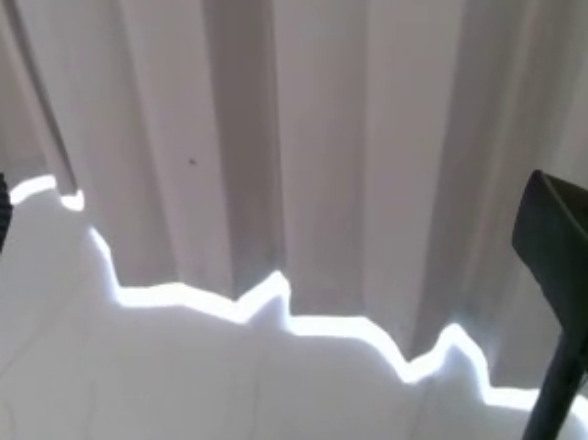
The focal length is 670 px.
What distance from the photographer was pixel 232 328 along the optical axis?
128.9 centimetres

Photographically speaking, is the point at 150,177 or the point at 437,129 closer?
the point at 437,129

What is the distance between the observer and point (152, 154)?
1.138 m

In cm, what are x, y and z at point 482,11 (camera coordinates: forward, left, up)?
(80.0, -21.7, 24.4)

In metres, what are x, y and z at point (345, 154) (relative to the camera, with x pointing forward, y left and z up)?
(0.998, -0.073, 0.097)

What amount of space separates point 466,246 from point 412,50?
0.373 m

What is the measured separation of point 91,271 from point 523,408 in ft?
2.864

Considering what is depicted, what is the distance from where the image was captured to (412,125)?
0.910 metres

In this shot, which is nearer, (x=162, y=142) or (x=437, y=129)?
(x=437, y=129)

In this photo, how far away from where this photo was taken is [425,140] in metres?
0.915

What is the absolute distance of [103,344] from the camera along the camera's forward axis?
1.267 meters

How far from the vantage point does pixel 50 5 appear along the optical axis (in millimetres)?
1028

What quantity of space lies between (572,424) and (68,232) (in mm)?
1059

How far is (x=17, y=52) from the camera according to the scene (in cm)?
123.6

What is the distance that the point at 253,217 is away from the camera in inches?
46.38

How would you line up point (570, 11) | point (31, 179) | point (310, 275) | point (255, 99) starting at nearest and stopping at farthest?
1. point (570, 11)
2. point (255, 99)
3. point (310, 275)
4. point (31, 179)

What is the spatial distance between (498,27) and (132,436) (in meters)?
0.871

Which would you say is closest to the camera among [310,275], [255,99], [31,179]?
[255,99]

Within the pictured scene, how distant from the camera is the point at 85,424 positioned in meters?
1.154

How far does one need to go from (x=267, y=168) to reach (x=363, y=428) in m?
0.474

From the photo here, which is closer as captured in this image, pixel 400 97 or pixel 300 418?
pixel 400 97

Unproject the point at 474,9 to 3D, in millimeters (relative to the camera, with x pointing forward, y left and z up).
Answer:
(794, -206, 245)

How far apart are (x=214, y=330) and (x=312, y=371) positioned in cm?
20.8
